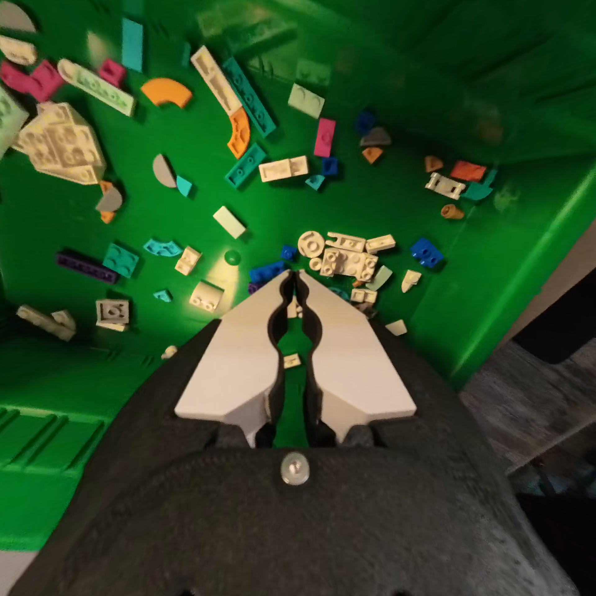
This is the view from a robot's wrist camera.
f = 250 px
**Question:** Is the camera more than 7 centimetres away from pixel (584, 148)? Yes or no?
**Answer:** yes

**Question:** Find the depth of pixel (27, 378). [cm] Round it. Write numbers in words.
**Answer:** fifteen centimetres

**Question:** Give the 3D distance separating pixel (27, 378) and pixel (285, 114). [cm] Round it. Write numbers in words.
**Answer:** twenty-one centimetres

**Question:** How much distance separates the camera from pixel (40, 16)? [cm] Round it. Write numbers in words.
**Answer:** ten centimetres

**Question:** depth check: pixel (118, 123) beyond pixel (589, 325)? Yes or no?
**Answer:** no

**Question:** Based on this photo, what's the distance between pixel (589, 325) and pixel (40, 16)? [cm] Round it. Write numbers in words.
**Answer:** sixty centimetres

